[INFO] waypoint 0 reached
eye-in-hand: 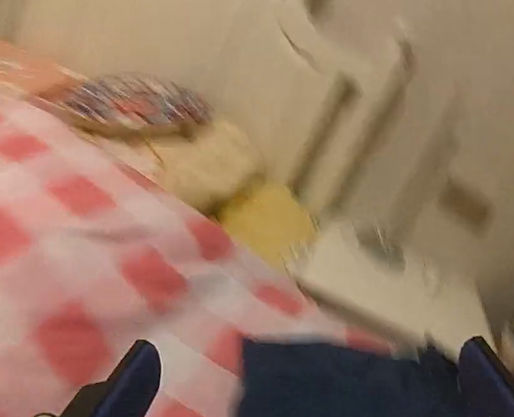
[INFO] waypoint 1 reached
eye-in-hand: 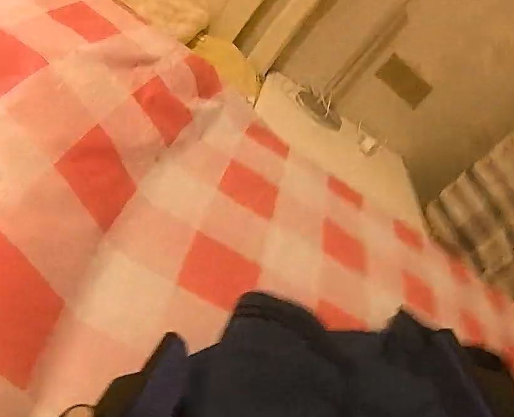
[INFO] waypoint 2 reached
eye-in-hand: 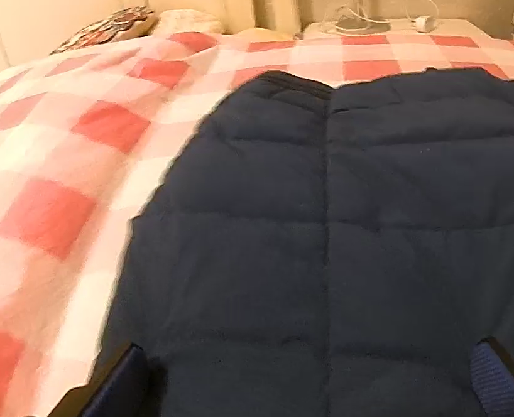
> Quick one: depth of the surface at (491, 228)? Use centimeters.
I'd estimate 12.1 cm.
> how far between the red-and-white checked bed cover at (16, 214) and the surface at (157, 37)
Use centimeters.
Just about 31.8 cm.
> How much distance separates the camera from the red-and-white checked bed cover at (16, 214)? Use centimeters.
Estimated at 22.3 cm.
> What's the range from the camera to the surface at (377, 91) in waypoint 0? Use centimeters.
Depth: 94.7 cm.
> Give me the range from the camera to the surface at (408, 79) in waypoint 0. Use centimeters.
About 95.6 cm.
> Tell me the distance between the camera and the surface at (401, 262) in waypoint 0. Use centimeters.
It's roughly 99.8 cm from the lens.
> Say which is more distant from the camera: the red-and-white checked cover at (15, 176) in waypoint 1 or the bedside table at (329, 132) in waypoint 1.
That would be the bedside table.
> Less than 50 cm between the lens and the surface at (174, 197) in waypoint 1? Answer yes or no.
yes
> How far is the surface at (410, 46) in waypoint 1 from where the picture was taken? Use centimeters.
The depth is 99.3 cm.
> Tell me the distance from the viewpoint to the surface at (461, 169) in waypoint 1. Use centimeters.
Looks like 120.0 cm.
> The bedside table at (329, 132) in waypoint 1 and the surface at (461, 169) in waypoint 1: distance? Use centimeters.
Around 55.3 cm, point to point.
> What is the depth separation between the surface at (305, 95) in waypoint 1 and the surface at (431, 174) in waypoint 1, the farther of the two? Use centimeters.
by 19.9 cm
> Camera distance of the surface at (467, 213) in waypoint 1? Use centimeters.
It's about 92.8 cm away.
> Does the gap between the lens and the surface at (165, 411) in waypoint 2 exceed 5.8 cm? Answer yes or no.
yes
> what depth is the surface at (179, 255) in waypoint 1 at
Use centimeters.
Approximately 26.4 cm.
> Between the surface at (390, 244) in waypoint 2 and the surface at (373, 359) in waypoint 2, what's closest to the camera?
The surface at (373, 359) in waypoint 2, I think.
